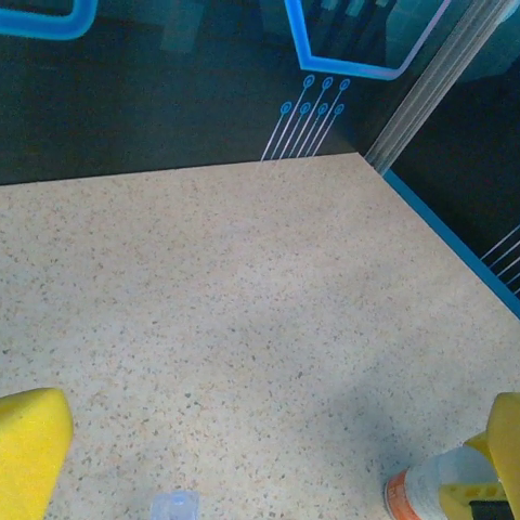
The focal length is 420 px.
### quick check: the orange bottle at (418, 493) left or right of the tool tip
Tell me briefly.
Right!

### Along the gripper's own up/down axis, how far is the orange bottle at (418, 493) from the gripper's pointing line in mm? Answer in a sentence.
Offset is 224 mm down.

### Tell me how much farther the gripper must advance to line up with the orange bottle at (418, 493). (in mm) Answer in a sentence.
The orange bottle at (418, 493) is 133 mm ahead.

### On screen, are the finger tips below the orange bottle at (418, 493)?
No.

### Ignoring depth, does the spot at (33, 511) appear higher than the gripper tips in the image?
No.

